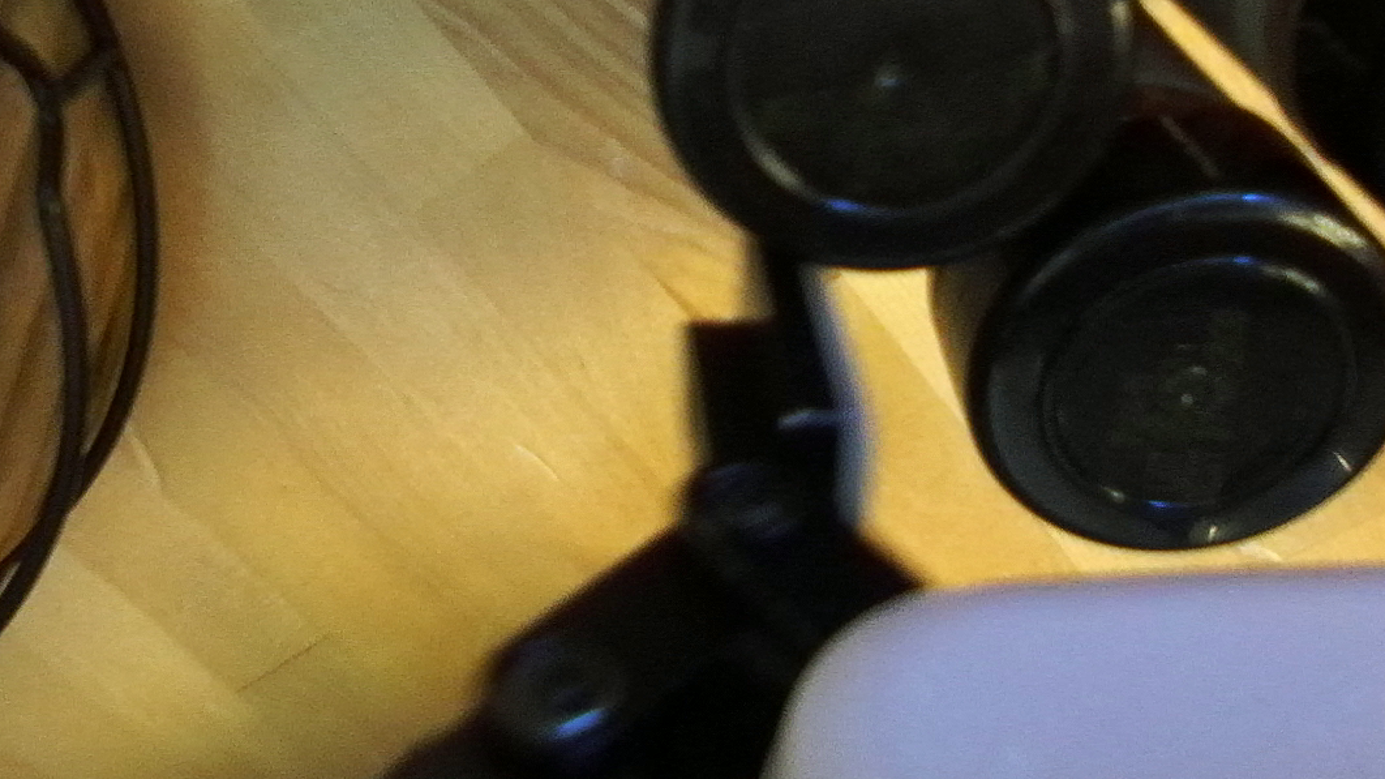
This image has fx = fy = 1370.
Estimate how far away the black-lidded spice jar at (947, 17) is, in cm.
12.1
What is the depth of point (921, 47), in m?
0.123
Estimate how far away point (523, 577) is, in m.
0.291
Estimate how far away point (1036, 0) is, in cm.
12.1
